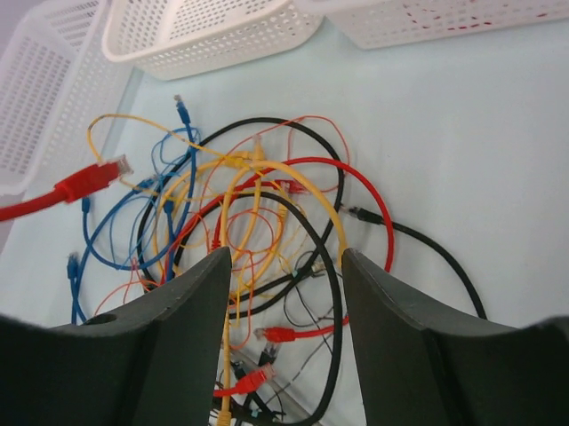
Tell me how far into the scene point (164,76) sits, measured from the camera.
1. 81 centimetres 2. 125 centimetres 3. 53 centimetres
3
Which is the far one, point (355,213) or point (130,216)?
1. point (130,216) 2. point (355,213)
1
Going by depth from the camera, is point (188,244) the nearer one relative to point (105,28)?
1. Yes 2. No
1
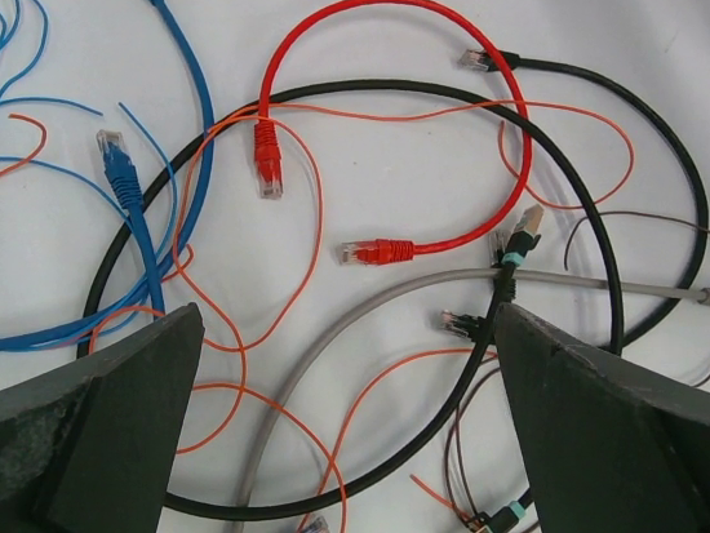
Tell me how far into the scene point (696,323) sits, measured from the camera.
1. 33 centimetres 2. 22 centimetres
1
Which is the far one, point (269,291) or point (568,132)?
1. point (568,132) 2. point (269,291)
1
Going by depth from the camera, is point (338,531) the nearer one relative to point (327,90)?
1. No 2. Yes
2
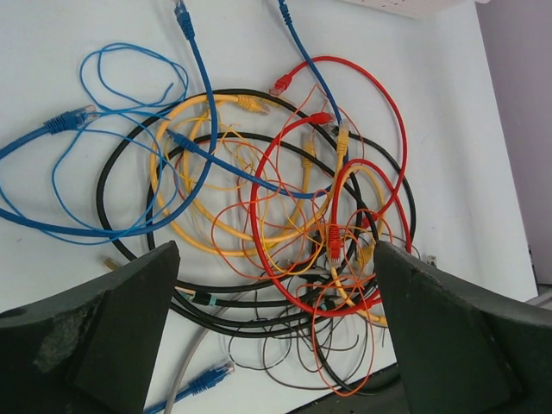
Tell me how far into the scene point (133,266) sits, measured from the camera.
1. 7 centimetres 2. 11 centimetres 3. 4 centimetres 4. 18 centimetres
2
Which is the far one, point (332,342) or point (45,266)?
1. point (45,266) 2. point (332,342)
2
Going by depth from the camera, is point (161,68) the nearer one relative to point (16,235)?
1. Yes 2. No
2
